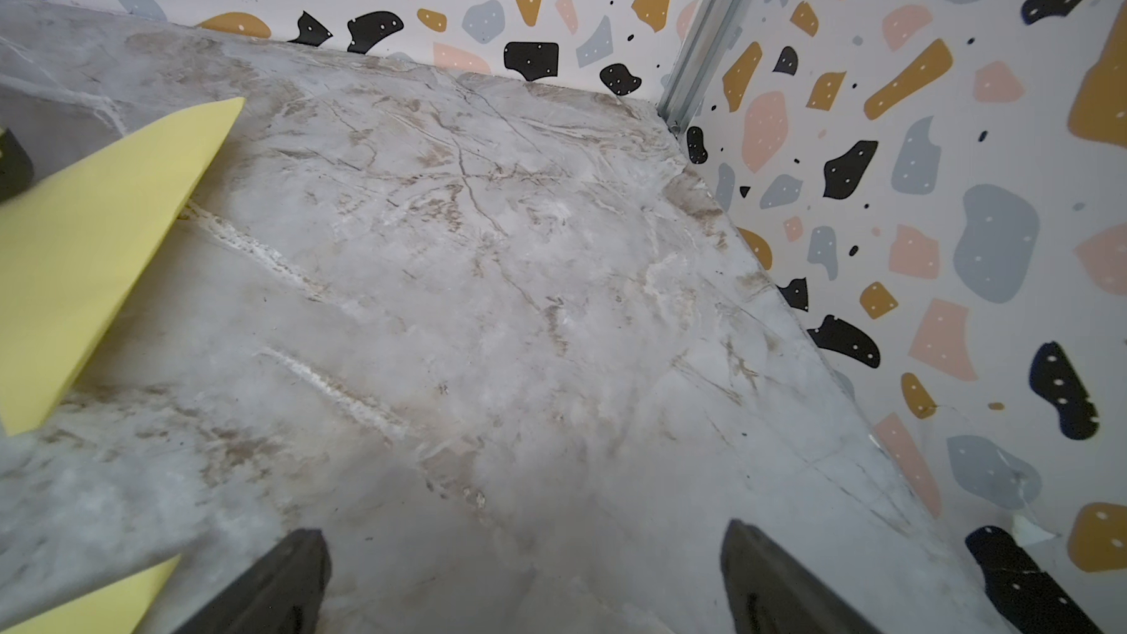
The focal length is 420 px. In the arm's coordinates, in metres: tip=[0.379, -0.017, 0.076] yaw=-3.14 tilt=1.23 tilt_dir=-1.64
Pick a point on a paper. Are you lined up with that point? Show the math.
Paper: at (50, 257)
Spot straight below the gripper: (489, 606)
Gap right in the picture ≈ -0.186 m
Gap up in the picture ≈ 0.096 m
Picture right, in the arm's axes = (cos(yaw), sin(yaw)) = (cos(-3.14), sin(-3.14)) = (-1.000, -0.002)
Picture up, in the arm's axes = (-sin(yaw), cos(yaw)) = (0.002, -1.000)
Move = gap right × picture right + gap up × picture up = -0.186 × (-1.000, -0.002) + 0.096 × (0.002, -1.000) = (0.186, -0.096) m
Goal = tip + move = (0.379, -0.017) + (0.186, -0.096) = (0.565, -0.113) m
Distance to move = √(0.186² + (-0.096)²) = 0.209 m
Lined up (within 0.02 m)? 0.209 ≥ 0.02, so no
